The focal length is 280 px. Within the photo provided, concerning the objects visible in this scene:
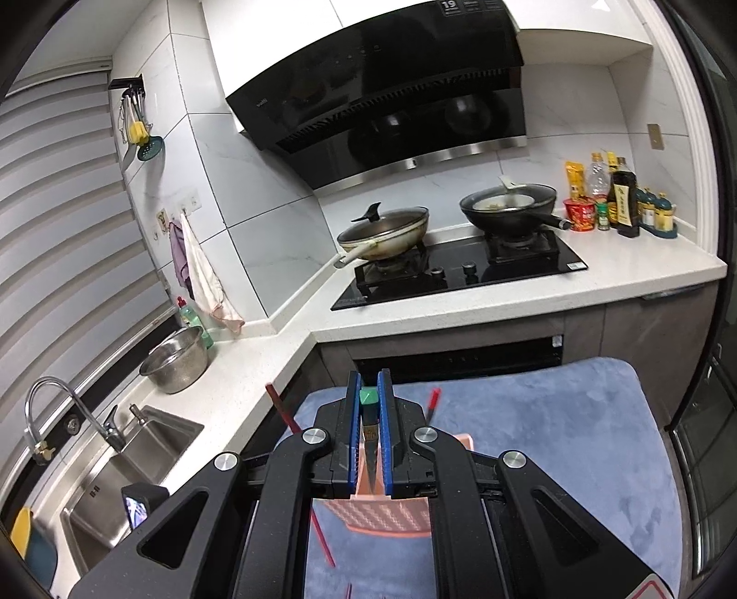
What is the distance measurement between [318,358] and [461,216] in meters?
0.787

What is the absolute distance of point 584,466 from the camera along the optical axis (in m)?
0.268

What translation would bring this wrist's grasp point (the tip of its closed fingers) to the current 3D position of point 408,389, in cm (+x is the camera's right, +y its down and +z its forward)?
(7.5, 12.1, 42.1)

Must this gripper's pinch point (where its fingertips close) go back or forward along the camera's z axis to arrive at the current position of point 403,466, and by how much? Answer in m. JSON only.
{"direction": "back", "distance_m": 0.063}

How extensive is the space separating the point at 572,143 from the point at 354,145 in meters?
0.873

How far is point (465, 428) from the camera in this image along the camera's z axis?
0.421 metres

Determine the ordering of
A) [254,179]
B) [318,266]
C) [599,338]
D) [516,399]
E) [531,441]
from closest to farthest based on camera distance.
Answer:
[531,441] < [516,399] < [599,338] < [254,179] < [318,266]

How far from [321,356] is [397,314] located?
282mm

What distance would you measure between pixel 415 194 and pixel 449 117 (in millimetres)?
366

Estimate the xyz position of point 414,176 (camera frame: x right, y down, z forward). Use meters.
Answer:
(0.176, -0.538, 1.054)

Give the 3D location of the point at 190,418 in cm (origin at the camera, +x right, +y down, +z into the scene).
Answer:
(-45.8, 27.6, 58.0)

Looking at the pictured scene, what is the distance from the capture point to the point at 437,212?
3.622ft

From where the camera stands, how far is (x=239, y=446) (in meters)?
0.495

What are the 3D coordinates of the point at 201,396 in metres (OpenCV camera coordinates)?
(-0.465, 0.238, 0.661)

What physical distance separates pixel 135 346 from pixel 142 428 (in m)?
0.353

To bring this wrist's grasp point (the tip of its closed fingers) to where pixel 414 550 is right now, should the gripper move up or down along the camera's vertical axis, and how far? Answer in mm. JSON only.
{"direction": "down", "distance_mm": 276}

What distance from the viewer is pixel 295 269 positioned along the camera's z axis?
3.312 ft

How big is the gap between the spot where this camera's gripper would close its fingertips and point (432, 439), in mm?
60

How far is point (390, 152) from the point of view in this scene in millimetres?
944

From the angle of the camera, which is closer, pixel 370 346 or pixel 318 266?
pixel 370 346

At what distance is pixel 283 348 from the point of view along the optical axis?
75.5 cm

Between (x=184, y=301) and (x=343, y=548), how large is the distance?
0.959 meters

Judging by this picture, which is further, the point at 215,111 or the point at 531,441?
the point at 215,111

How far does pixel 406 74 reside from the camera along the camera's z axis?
596 millimetres

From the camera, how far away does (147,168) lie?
2.249ft

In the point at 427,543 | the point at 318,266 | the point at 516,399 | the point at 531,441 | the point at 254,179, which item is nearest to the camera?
the point at 427,543

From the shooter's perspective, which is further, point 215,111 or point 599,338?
point 215,111
